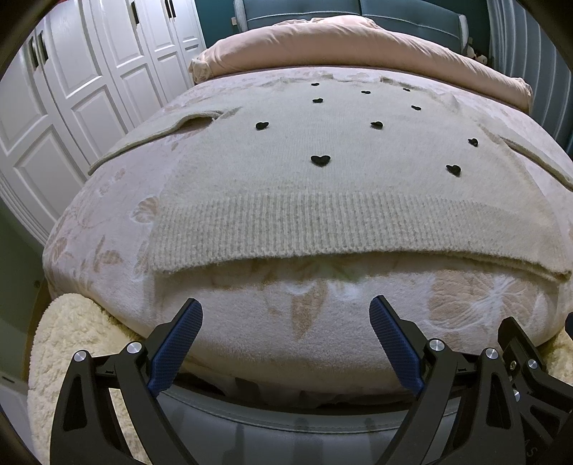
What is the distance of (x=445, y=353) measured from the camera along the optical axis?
0.058 m

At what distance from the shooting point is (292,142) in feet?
0.788

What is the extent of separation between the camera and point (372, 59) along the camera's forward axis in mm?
567

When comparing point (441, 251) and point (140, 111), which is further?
point (140, 111)

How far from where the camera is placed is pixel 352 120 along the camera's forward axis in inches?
10.50

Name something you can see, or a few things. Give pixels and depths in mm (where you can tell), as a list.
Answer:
- floral blanket [322,321]: 134 mm
- cream knit sweater [304,193]: 180 mm
- pink rolled duvet [358,47]

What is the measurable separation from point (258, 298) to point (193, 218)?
0.294ft

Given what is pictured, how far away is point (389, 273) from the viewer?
144mm

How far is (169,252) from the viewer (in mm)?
159

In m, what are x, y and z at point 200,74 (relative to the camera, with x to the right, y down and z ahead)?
(-0.344, -0.659, 0.645)

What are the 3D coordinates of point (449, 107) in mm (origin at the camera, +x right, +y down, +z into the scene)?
(337, -278, 305)

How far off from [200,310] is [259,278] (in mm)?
56

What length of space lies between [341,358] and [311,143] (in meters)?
0.217

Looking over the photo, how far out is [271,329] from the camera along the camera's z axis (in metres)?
0.134

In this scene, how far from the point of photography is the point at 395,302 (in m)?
0.133

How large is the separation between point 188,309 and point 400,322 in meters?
0.096

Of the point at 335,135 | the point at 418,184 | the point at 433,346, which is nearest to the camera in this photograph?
the point at 433,346

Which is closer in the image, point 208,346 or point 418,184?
point 208,346
